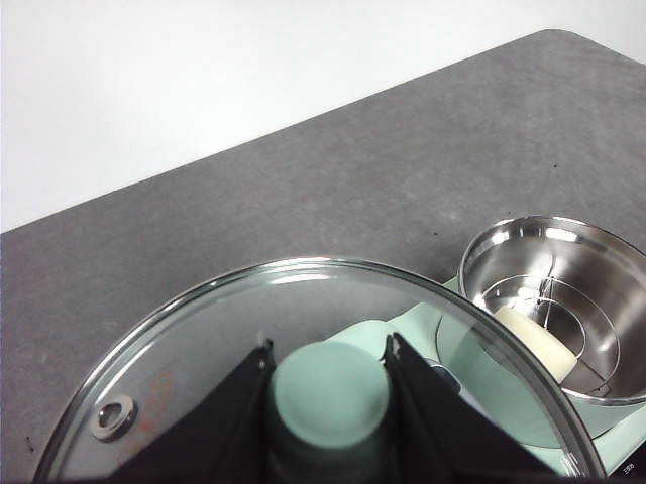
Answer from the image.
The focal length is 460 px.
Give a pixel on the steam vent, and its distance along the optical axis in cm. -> (112, 415), 14.4 cm
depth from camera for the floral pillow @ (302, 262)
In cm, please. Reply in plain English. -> I can't answer that: there isn't a floral pillow in the photo.
